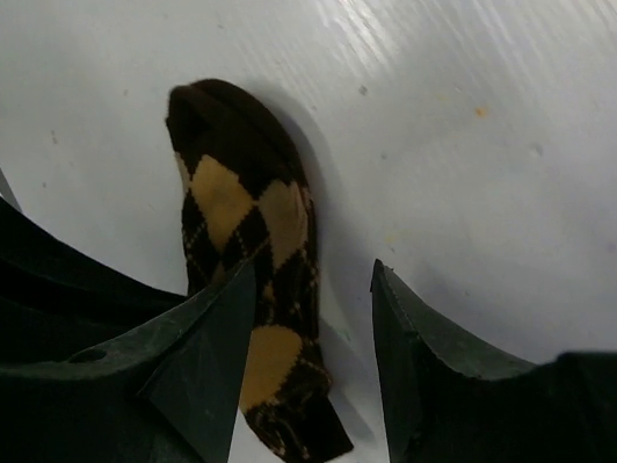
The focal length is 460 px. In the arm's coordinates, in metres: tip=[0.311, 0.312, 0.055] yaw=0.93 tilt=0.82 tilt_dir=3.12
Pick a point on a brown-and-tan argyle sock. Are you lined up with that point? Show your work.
Brown-and-tan argyle sock: pixel (247, 208)
Going straight down, the gripper lands at: (369, 242)
Offset right in the picture ~ -0.045 m
Offset up in the picture ~ 0.012 m
Picture right, in the arm's axes = (cos(yaw), sin(yaw)) = (cos(0.93), sin(0.93)) = (0.598, 0.802)
Picture up, in the arm's axes = (-sin(yaw), cos(yaw)) = (-0.802, 0.598)
Move = offset right * picture right + offset up * picture up = -0.045 * (0.598, 0.802) + 0.012 * (-0.802, 0.598) = (-0.037, -0.029) m
New position = tip + move = (0.311, 0.312) + (-0.037, -0.029) = (0.274, 0.283) m
Distance to move = sqrt((-0.037)**2 + (-0.029)**2) = 0.047 m
Lined up (within 0.02 m)? 0.047 >= 0.02, so no
